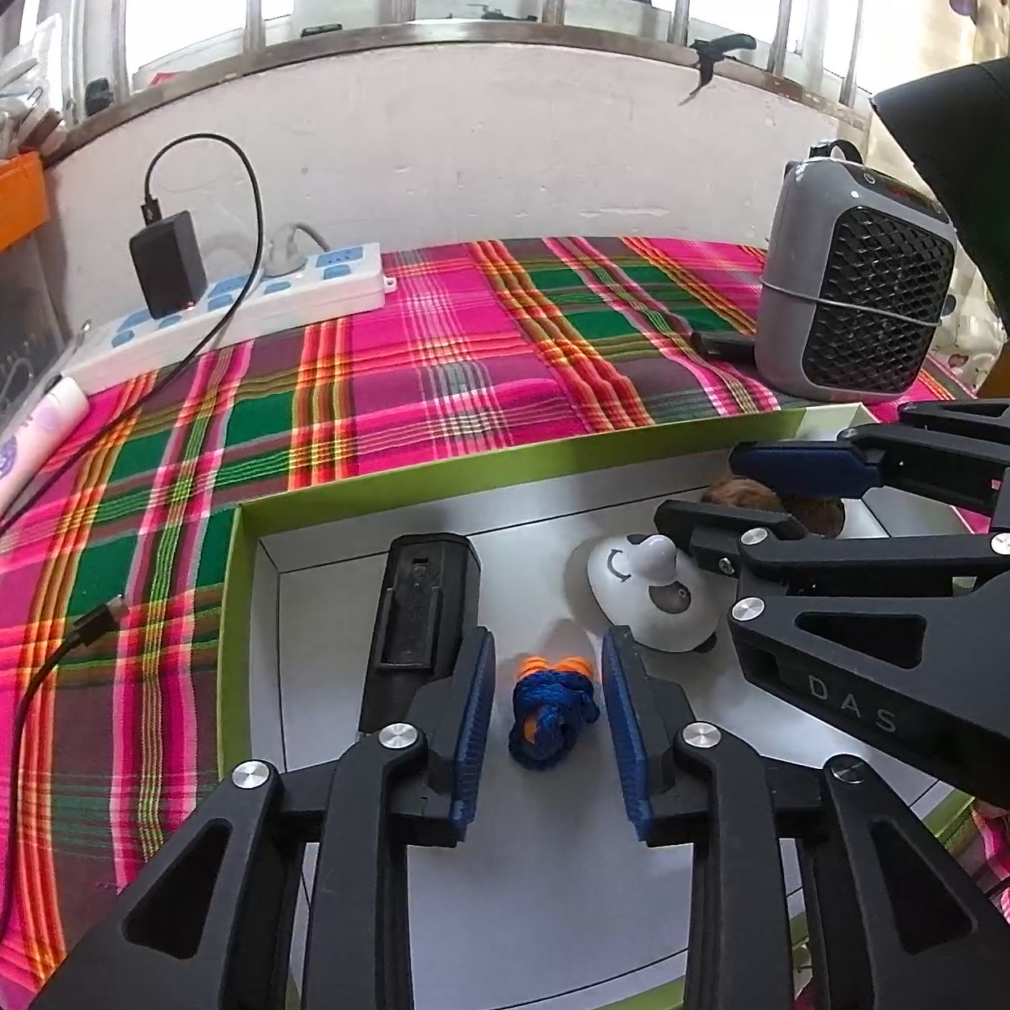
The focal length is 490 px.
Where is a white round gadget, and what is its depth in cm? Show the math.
Position in the image: (647, 587)
Opposite edges: (593, 593), (710, 593)
Apparent size = 710 - 593 = 117 px
True size ~ 3.4 cm
Depth = focal length * true size / apparent size = 490 * 3.4 / 117 = 14.2 cm
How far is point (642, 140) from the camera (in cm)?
39.1
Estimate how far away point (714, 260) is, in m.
0.39
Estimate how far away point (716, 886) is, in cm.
4.6
